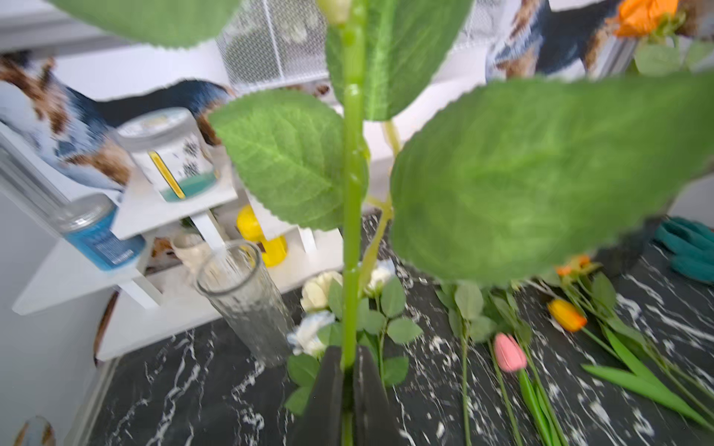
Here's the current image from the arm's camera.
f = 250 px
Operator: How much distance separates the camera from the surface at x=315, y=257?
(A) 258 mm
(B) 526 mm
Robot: (B) 526 mm
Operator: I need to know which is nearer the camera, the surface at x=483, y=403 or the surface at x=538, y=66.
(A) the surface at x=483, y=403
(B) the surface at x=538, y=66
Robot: (A) the surface at x=483, y=403
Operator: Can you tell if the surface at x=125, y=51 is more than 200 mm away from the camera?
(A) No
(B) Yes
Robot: (B) Yes
